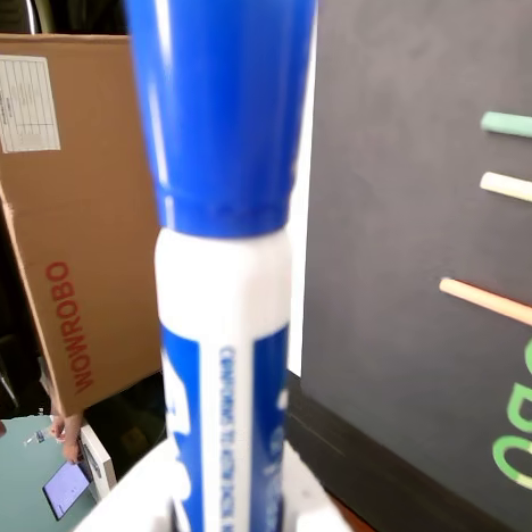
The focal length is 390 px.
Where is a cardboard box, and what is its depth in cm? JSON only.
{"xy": [48, 107], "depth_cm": 35.9}
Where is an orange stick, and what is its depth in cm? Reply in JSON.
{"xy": [528, 315], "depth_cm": 23.0}
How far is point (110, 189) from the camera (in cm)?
41.8
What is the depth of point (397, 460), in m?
0.352
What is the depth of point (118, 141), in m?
0.406
